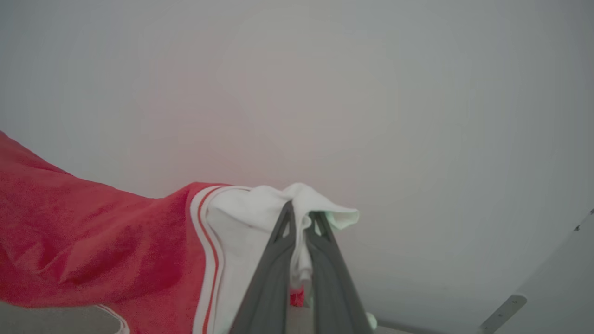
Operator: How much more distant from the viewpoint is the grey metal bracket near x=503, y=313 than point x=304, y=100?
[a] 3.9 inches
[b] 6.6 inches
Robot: a
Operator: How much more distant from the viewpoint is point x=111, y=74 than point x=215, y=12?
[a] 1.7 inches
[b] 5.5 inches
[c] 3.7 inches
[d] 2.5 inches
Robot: a
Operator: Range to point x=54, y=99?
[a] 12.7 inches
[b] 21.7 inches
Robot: a
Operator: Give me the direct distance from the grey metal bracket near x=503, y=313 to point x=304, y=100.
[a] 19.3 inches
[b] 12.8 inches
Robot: a
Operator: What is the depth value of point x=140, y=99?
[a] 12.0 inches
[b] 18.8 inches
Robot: a
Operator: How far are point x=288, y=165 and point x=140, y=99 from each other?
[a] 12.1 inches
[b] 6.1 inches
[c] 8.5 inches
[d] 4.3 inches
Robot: c
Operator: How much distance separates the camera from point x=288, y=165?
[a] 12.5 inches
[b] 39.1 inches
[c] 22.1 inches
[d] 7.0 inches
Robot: a
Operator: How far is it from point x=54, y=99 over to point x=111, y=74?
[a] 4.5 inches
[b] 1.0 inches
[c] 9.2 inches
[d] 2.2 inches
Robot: a
